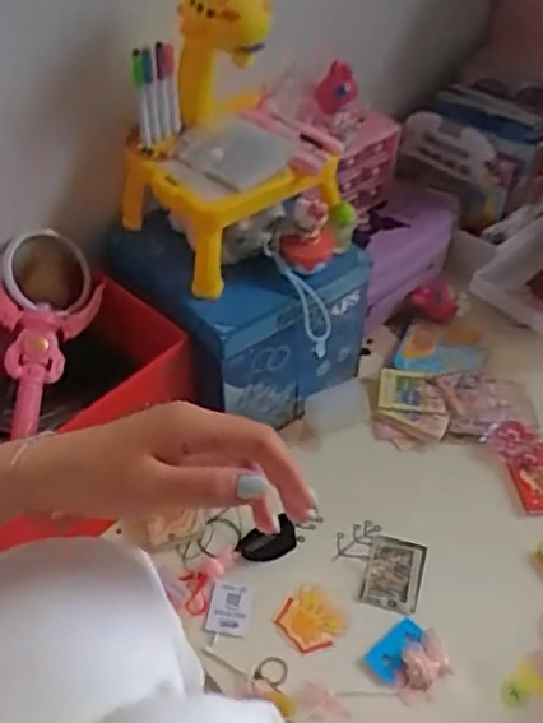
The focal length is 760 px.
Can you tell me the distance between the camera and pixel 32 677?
0.369 m

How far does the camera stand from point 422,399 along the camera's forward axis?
1.032 metres

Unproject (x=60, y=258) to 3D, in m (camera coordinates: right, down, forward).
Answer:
(-0.250, -0.122, 0.894)

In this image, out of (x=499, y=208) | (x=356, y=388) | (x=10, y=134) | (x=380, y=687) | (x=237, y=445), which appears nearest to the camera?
(x=237, y=445)

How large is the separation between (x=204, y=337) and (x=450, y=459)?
369 mm

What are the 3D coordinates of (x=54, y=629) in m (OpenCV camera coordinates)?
(-0.113, 0.139, 0.381)

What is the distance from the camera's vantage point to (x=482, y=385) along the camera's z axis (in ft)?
3.366

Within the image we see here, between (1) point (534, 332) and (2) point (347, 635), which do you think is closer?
(2) point (347, 635)

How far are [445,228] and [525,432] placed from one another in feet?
1.091

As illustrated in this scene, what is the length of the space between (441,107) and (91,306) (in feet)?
2.247

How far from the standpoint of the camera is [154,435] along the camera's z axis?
37.4 cm

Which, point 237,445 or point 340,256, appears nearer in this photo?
point 237,445

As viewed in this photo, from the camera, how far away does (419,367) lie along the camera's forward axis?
3.534 feet

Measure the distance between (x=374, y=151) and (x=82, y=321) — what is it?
517 mm

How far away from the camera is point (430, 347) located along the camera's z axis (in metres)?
1.115

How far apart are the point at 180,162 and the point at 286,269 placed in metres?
0.170

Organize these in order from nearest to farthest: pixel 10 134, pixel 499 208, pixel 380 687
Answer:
pixel 380 687 → pixel 10 134 → pixel 499 208

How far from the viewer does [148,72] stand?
83.9 centimetres

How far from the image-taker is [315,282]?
2.973 feet

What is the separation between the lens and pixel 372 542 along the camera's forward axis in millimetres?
895

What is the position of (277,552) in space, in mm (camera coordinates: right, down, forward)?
(7, 224, 873)

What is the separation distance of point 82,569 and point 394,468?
0.638 metres

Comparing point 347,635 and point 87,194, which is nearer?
point 347,635
